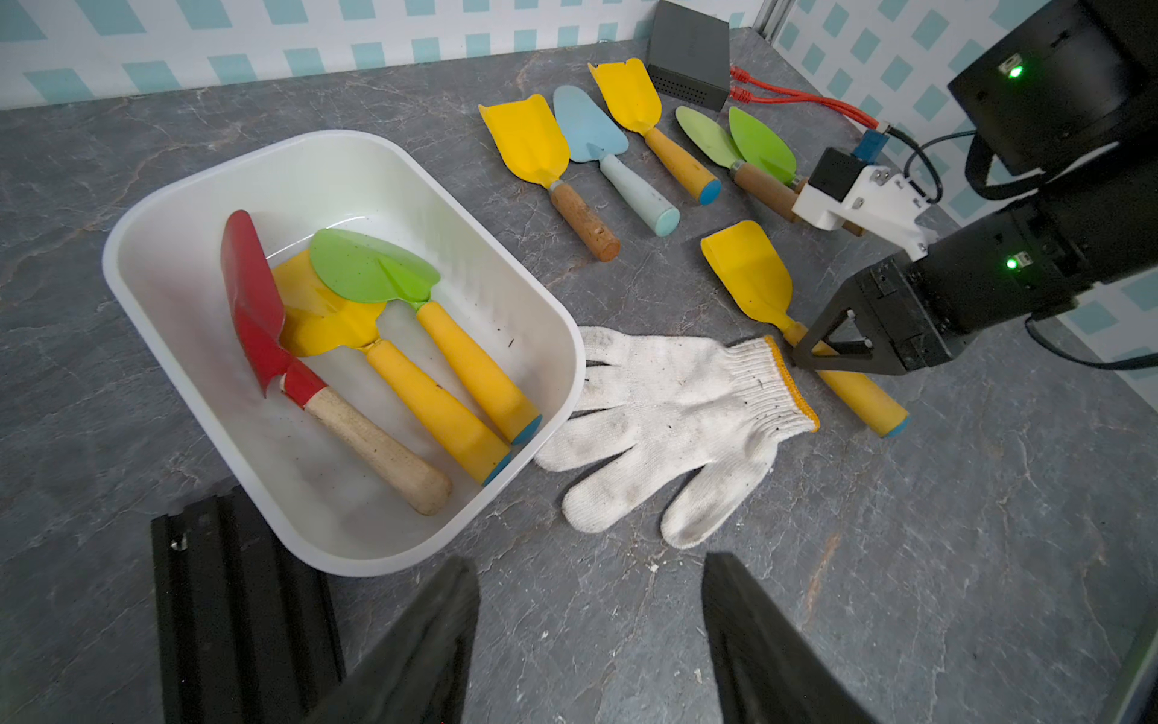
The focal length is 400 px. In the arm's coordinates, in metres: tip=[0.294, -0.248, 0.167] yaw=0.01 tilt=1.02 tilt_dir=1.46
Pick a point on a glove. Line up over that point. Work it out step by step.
Glove: at (664, 407)
Going straight down, the gripper lands at: (535, 596)
Offset right in the image ~ 0.084 m
Offset up in the image ~ 0.109 m
Image right, in the arm's axes = (cos(yaw), sin(yaw)) = (cos(0.01), sin(0.01)) = (1.000, 0.010)
Image up, in the arm's axes = (-sin(yaw), cos(yaw)) = (-0.010, 1.000)
Move = offset right * image right + offset up * image up = 0.084 * (1.000, 0.010) + 0.109 * (-0.010, 1.000) = (0.083, 0.110) m
Target = tip + move = (0.294, -0.248) + (0.083, 0.110) = (0.377, -0.138) m
Length of the move = sqrt(0.083**2 + 0.110**2) = 0.138 m
Already lined up (within 0.02 m)? 0.138 >= 0.02, so no
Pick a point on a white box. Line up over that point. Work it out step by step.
White box: at (377, 169)
Going straight down, the gripper lands at: (535, 596)
Offset right in the image ~ -0.131 m
Offset up in the image ~ 0.246 m
Image right, in the arm's axes = (cos(yaw), sin(yaw)) = (cos(0.01), sin(0.01)) = (1.000, 0.010)
Image up, in the arm's axes = (-sin(yaw), cos(yaw)) = (-0.010, 1.000)
Move = offset right * image right + offset up * image up = -0.131 * (1.000, 0.010) + 0.246 * (-0.010, 1.000) = (-0.133, 0.245) m
Target = tip + move = (0.294, -0.248) + (-0.133, 0.245) = (0.161, -0.003) m
Length of the move = sqrt((-0.133)**2 + 0.245**2) = 0.279 m
Already lined up (within 0.02 m)? 0.279 >= 0.02, so no
